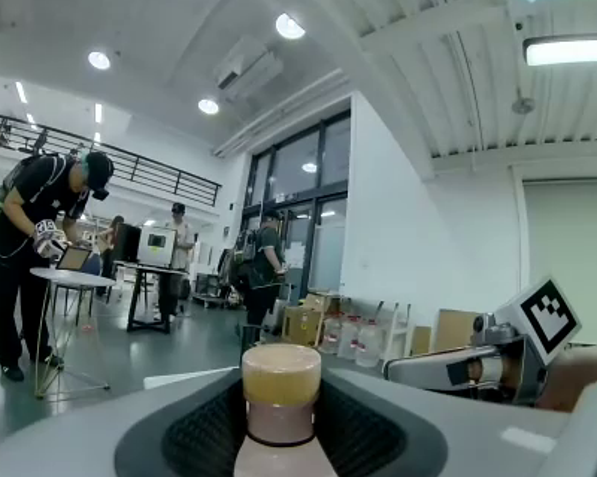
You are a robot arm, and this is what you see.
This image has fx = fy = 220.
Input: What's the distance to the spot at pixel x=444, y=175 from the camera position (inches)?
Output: 102.3 in
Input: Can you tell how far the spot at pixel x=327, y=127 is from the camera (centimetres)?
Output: 463.6 cm
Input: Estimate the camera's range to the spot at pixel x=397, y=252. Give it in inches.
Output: 110.8 in
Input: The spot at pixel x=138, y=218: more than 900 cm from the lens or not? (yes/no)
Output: no
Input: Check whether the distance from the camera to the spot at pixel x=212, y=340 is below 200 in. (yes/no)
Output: yes
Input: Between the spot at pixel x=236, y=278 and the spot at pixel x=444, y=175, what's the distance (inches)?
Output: 159.0 in
